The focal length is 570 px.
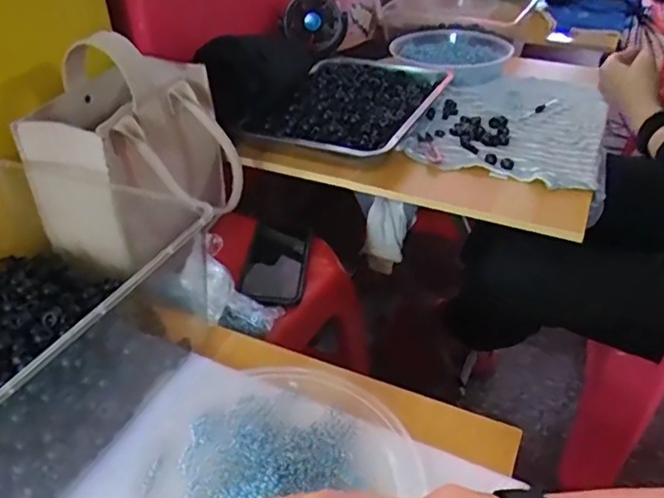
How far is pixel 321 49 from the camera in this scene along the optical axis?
1.064 metres

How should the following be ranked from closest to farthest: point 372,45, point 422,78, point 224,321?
point 224,321 < point 422,78 < point 372,45

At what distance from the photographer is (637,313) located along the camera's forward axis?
0.749 metres

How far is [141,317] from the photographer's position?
1.978ft

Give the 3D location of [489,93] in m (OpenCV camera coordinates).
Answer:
(0.257, -0.254, 0.926)

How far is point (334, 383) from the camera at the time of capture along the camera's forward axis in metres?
0.540

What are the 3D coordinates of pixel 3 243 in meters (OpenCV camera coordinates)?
(-0.383, -0.007, 0.668)

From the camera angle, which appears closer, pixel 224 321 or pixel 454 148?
pixel 224 321

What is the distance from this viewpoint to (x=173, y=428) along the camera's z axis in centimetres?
51.1

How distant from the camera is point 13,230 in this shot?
2.203ft

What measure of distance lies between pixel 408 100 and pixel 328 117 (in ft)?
0.505

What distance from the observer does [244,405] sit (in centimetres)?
52.9

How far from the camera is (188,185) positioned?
76.3 cm

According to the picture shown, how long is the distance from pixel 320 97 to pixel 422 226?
0.468 metres

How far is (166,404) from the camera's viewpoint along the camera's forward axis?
0.531m

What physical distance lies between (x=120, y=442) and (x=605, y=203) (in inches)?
24.84

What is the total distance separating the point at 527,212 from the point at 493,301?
15.5 cm

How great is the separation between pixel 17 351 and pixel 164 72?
382 millimetres

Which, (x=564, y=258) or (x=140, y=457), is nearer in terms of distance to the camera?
(x=140, y=457)

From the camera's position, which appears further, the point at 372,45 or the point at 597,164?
the point at 372,45

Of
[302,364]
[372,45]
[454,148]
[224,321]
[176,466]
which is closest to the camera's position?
[176,466]

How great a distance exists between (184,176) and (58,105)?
0.167 metres

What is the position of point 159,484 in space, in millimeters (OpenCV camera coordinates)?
(-141, 193, 469)
